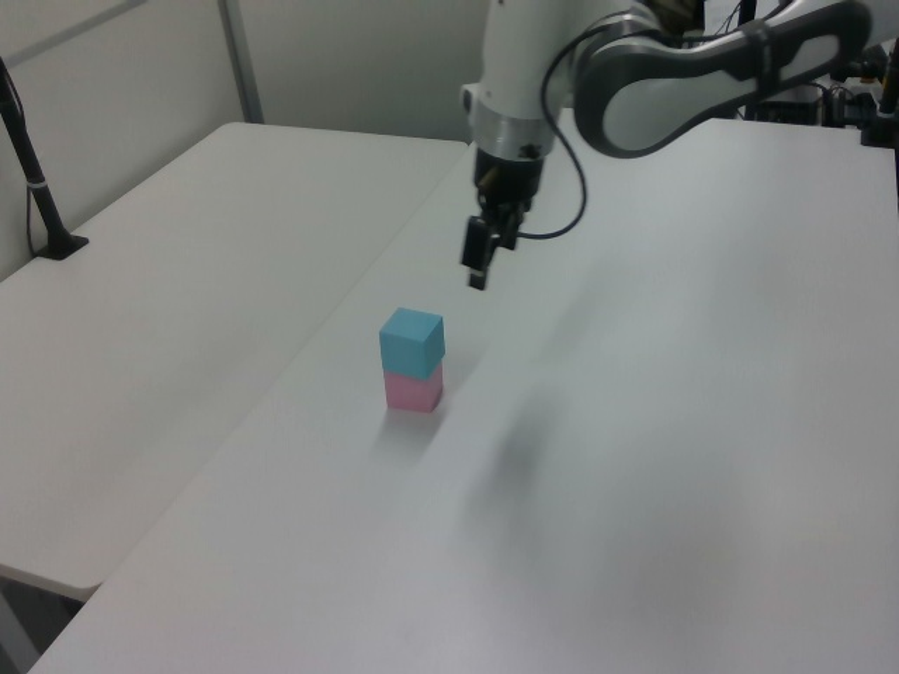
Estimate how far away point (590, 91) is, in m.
0.745
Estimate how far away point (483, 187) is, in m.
0.909
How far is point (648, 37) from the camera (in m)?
0.764
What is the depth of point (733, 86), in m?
0.740
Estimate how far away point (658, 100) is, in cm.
73.2
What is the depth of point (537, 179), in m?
0.907
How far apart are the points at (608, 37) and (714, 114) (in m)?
0.117
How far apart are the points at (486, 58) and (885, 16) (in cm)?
35.2
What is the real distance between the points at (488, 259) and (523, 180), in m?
0.099
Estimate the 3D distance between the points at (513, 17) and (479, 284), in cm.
30.4
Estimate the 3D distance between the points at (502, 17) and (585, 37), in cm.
8.2
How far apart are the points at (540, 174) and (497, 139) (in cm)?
7.5
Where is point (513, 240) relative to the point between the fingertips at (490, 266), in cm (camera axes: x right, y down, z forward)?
2.8, -3.2, 1.8
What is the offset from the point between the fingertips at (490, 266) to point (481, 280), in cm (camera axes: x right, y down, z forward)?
-1.3, 2.0, -4.5
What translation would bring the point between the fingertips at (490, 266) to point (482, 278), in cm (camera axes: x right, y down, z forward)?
-1.2, 1.8, -4.7
